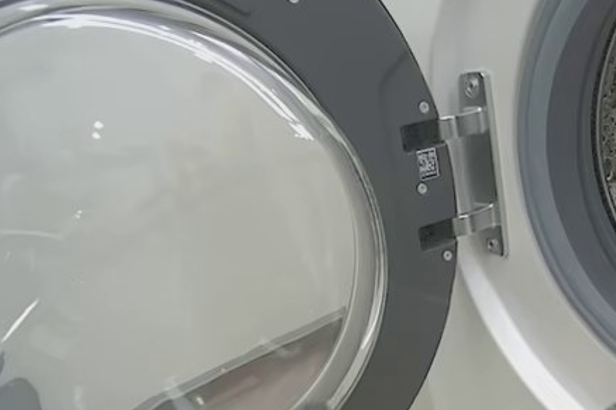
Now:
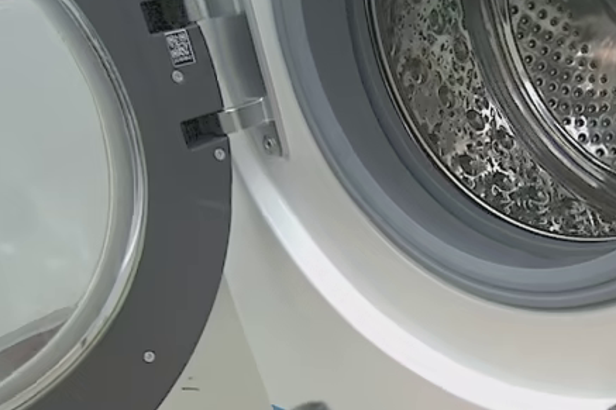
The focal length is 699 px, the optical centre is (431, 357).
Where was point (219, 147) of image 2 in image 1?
[448, 249]
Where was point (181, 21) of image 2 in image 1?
[432, 141]
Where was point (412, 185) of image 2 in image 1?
out of view
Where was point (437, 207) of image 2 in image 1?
out of view
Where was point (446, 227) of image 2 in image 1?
out of view
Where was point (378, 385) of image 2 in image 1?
out of view
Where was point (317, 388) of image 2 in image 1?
out of view
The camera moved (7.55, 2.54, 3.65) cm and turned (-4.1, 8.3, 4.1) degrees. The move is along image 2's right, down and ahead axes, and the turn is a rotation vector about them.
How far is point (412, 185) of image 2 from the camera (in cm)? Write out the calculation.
Match in image 1: out of view, so can't triangulate
Depth ≈ 49.3 cm
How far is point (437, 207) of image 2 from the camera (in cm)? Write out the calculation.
Match in image 1: out of view, so can't triangulate
Depth ≈ 49.4 cm
